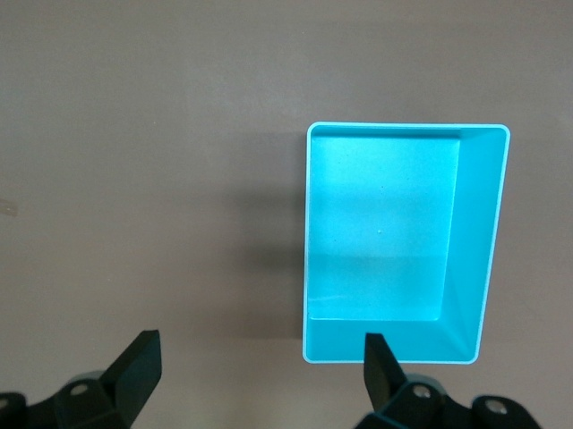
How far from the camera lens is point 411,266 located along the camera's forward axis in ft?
1.79

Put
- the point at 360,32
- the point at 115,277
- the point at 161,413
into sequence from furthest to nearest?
the point at 161,413 > the point at 115,277 > the point at 360,32

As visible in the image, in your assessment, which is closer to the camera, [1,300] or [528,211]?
[528,211]

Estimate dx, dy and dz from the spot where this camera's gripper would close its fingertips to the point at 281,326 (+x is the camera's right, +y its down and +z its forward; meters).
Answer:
(-0.001, 0.121, 0.401)

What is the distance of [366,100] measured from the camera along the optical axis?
1.606 ft

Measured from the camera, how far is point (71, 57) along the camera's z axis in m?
0.48

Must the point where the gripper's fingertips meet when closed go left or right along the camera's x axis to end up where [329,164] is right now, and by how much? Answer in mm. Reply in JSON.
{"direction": "right", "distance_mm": 71}

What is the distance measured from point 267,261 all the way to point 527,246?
406 millimetres

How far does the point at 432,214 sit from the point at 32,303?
2.143 ft

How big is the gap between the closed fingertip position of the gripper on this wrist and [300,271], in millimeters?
383

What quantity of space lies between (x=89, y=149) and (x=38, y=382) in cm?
41.9

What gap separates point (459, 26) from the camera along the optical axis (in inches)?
18.42

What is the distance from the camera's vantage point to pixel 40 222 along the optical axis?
52.9 centimetres

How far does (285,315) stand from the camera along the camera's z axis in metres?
0.56

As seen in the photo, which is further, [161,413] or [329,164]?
[161,413]

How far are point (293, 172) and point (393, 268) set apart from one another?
0.719 ft

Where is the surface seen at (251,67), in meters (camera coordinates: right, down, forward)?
(-0.052, -0.207, 0.481)

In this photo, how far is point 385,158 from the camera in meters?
0.51

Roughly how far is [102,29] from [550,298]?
78.5 centimetres

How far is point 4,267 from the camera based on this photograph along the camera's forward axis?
21.45 inches

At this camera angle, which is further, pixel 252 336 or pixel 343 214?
pixel 252 336

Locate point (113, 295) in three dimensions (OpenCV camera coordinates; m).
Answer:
(-0.283, 0.128, 0.555)

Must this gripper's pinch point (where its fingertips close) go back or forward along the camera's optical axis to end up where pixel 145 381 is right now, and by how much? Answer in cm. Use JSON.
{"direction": "back", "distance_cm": 2.9}

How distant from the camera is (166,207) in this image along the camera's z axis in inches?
20.63

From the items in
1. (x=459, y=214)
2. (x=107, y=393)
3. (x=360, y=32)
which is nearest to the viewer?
(x=107, y=393)

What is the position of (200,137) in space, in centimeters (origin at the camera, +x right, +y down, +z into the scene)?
(-12.7, -11.4, 50.2)

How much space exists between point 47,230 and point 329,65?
1.612 feet
